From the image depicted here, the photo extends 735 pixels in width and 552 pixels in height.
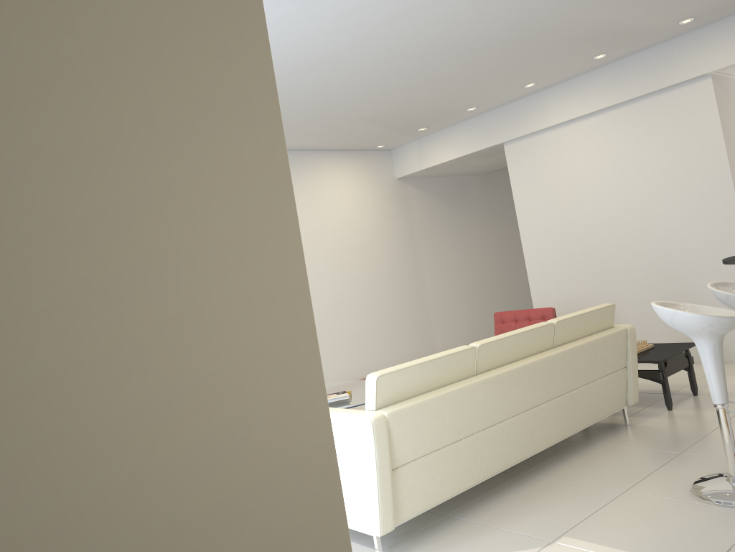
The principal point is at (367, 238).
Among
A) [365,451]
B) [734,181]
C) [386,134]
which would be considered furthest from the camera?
[386,134]

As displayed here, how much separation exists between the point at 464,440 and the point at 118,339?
9.58 feet

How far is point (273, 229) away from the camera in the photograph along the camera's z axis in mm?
1081

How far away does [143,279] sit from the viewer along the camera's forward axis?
928 mm

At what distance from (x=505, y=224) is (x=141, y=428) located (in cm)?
1027

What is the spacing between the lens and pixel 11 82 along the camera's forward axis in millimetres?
858

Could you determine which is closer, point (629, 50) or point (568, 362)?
point (568, 362)

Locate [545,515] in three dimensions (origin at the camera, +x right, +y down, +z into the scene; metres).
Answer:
(0.95, 1.48, 3.39)

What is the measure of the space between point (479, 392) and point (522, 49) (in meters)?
3.44

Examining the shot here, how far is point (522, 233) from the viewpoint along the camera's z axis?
7841mm

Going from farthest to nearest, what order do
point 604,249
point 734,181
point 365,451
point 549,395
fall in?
point 604,249
point 734,181
point 549,395
point 365,451

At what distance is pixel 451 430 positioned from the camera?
11.2 ft

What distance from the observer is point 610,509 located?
332cm

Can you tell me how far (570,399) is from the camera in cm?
418

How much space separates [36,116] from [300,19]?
12.0 ft

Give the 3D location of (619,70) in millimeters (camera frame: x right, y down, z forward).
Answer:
(2627, -1743, 6615)

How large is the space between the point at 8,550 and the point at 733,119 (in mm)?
6943

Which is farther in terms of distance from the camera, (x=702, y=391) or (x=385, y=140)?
(x=385, y=140)

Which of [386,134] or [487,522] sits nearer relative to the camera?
[487,522]

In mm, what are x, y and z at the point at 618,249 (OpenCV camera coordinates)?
(2724, 115, 6899)

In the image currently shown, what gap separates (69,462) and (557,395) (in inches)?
146

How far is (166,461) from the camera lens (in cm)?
91

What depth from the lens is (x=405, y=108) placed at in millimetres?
7138
